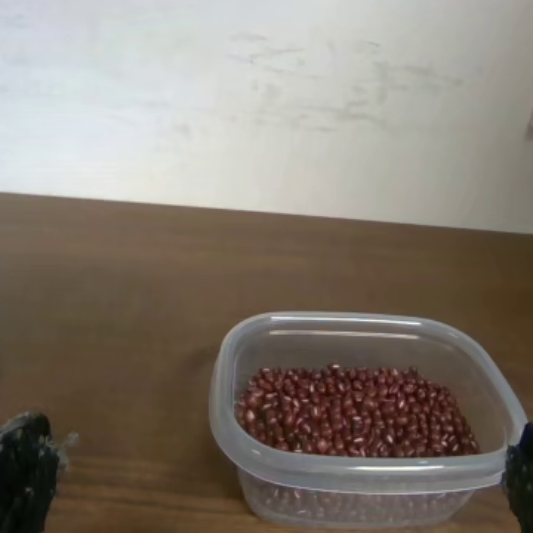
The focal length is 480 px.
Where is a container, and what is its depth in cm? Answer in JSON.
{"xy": [311, 490], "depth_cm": 23.0}
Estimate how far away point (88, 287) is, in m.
0.44
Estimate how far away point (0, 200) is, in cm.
57.9
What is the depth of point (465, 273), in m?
0.54
